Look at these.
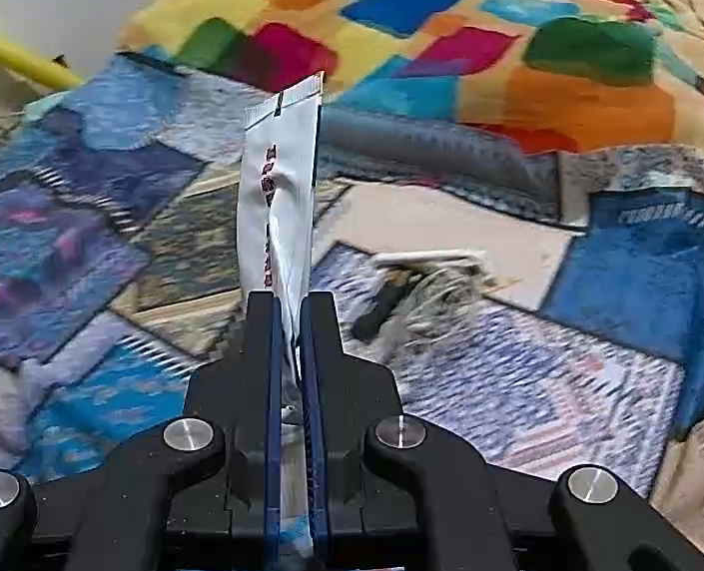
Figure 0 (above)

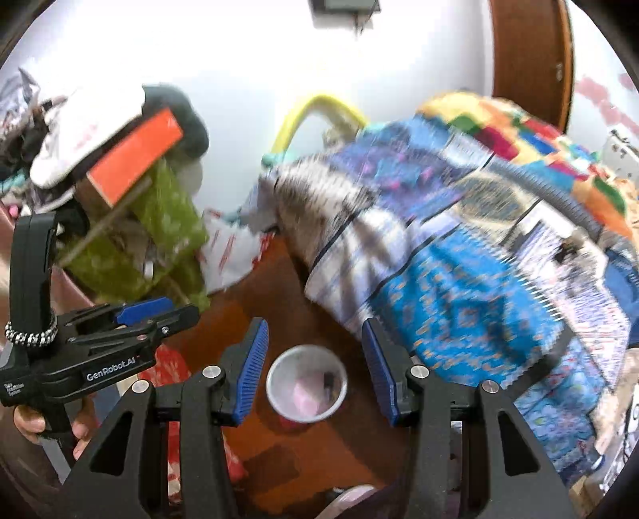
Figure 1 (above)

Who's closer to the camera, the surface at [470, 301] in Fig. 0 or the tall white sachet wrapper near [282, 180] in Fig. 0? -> The tall white sachet wrapper near [282, 180] in Fig. 0 is closer.
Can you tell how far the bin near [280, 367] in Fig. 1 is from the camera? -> Around 56.9 cm.
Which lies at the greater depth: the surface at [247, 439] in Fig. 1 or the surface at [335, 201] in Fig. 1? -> My answer is the surface at [247, 439] in Fig. 1.
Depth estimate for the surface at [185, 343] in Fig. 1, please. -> The depth is 84.6 cm.
